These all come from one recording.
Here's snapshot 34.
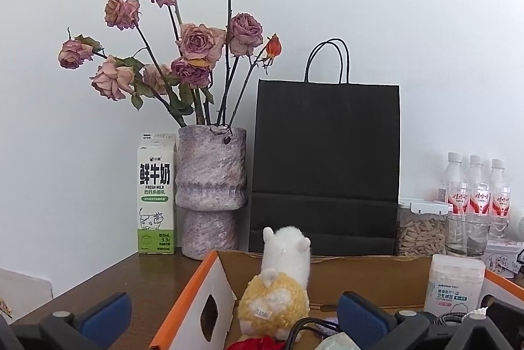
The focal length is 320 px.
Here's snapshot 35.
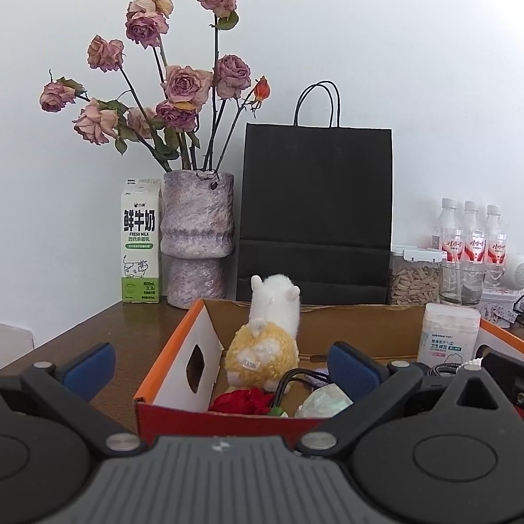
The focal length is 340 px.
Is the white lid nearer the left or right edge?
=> right
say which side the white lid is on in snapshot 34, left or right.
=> right
